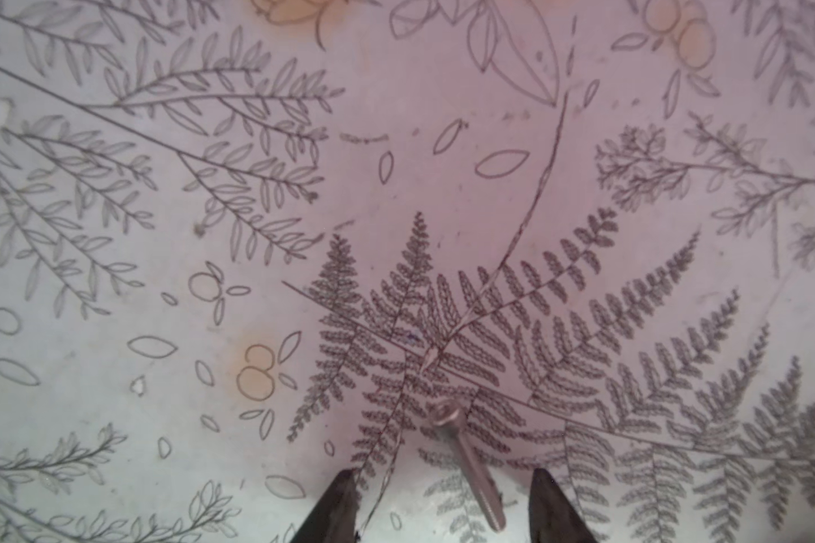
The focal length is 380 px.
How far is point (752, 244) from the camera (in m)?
0.09
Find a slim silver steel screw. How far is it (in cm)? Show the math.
Pixel: (447, 414)
Opposite edges: (442, 404), (497, 532)
Span in pixels = √((497 - 442)² + (532 - 404)²) = 139 px
Physical span ≈ 3.8 cm
Distance from the camera = focal length · physical span / span in pixels = 380 · 3.8 / 139 = 10.4 cm
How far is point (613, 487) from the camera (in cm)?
10.2
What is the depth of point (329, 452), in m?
0.10
